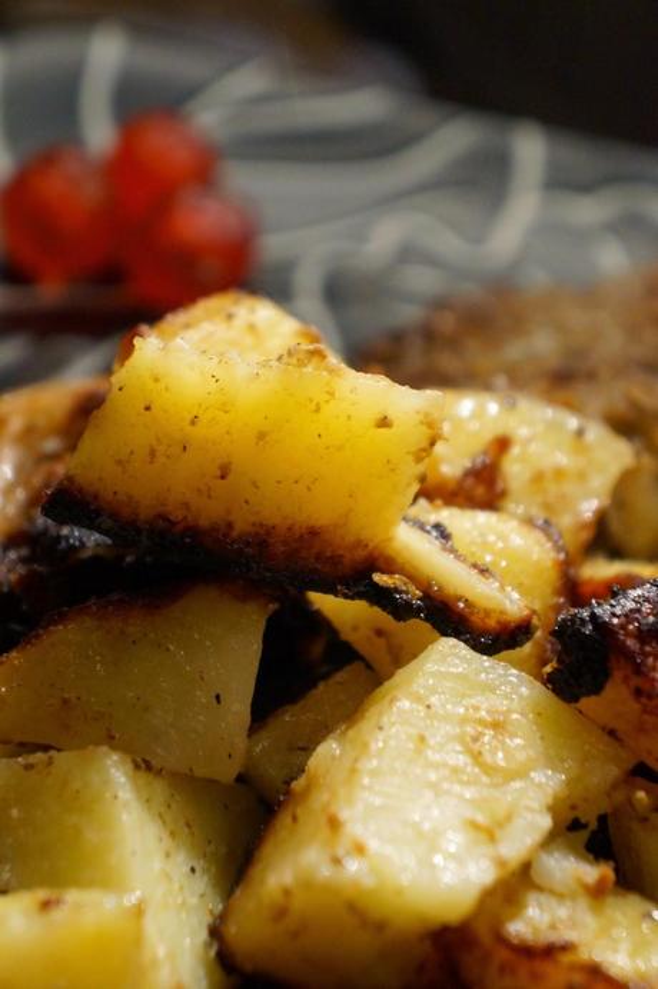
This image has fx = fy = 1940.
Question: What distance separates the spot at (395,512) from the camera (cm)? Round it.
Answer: 12 cm

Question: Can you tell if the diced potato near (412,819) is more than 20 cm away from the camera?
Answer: no

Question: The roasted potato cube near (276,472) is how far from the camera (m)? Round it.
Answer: 0.12 m

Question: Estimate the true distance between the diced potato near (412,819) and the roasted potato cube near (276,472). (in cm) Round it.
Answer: 2 cm

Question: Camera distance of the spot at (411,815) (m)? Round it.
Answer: 0.11 m

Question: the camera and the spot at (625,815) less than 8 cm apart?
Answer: no

